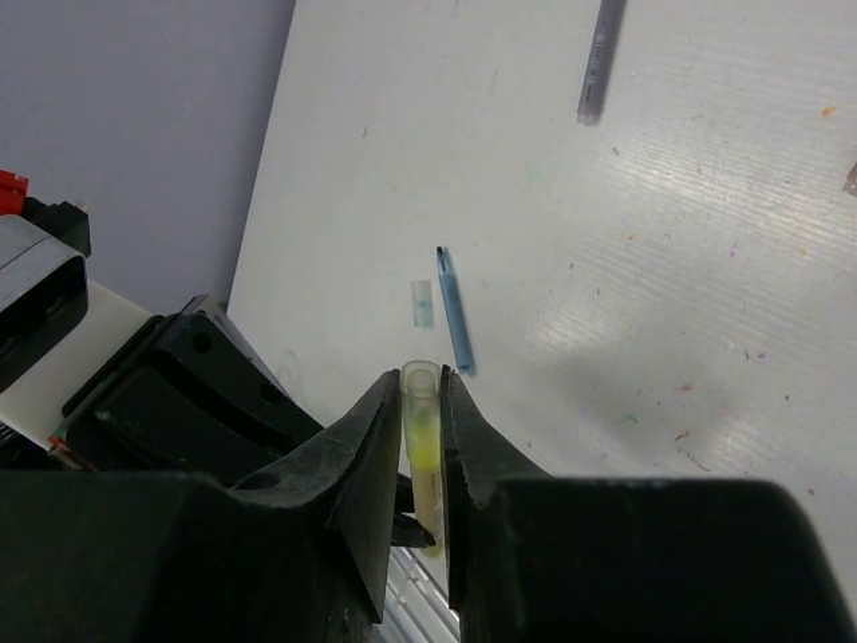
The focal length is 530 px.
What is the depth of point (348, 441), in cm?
9.4
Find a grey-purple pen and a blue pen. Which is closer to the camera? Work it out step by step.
Grey-purple pen: pixel (608, 23), depth ≈ 32.5 cm
Blue pen: pixel (447, 280), depth ≈ 42.3 cm
Compare the depths: 32.5 < 42.3
Closer: grey-purple pen
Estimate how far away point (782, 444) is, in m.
0.258
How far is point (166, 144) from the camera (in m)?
0.643
